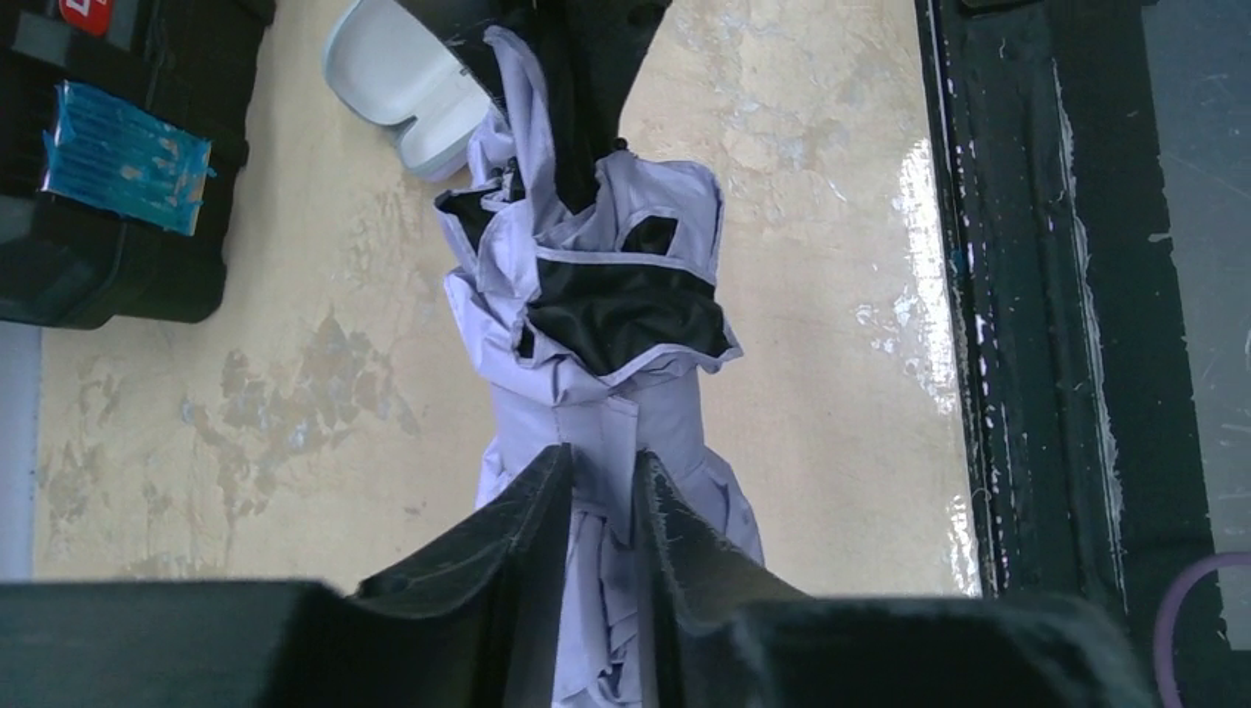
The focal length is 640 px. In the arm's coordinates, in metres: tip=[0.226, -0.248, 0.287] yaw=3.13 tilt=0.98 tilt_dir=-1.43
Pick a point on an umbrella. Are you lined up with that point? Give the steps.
Umbrella: at (584, 235)
Where the gripper would land, going straight down: (602, 461)
Offset right in the picture ≈ -0.001 m
Offset up in the picture ≈ 0.049 m
Picture right, in the arm's axes = (cos(yaw), sin(yaw)) = (cos(3.13), sin(3.13)) = (-1.000, 0.012)
Picture up, in the arm's axes = (-sin(yaw), cos(yaw)) = (-0.012, -1.000)
Move = offset right * picture right + offset up * picture up = -0.001 * (-1.000, 0.012) + 0.049 * (-0.012, -1.000) = (0.000, -0.049) m
Goal = tip + move = (0.226, -0.248) + (0.000, -0.049) = (0.226, -0.297) m
Length of the move = sqrt(0.000^2 + (-0.049)^2) = 0.049 m
Lined up (within 0.02 m)? 0.049 >= 0.02, so no
